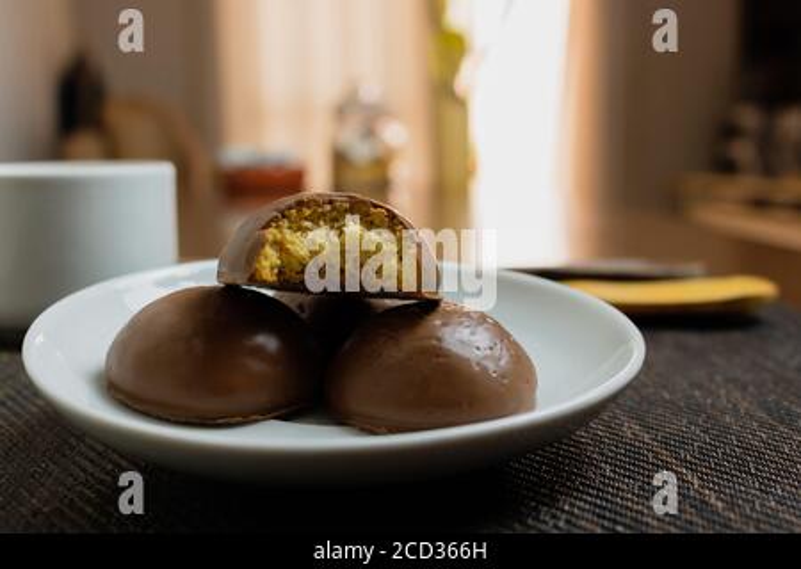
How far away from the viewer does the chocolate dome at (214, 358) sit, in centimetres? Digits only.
34.2
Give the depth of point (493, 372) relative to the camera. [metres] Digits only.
0.341
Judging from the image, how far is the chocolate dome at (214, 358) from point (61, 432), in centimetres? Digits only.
6.3
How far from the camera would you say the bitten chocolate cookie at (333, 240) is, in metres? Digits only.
0.361
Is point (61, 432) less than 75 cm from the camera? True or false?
True.
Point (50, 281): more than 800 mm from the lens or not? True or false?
False.
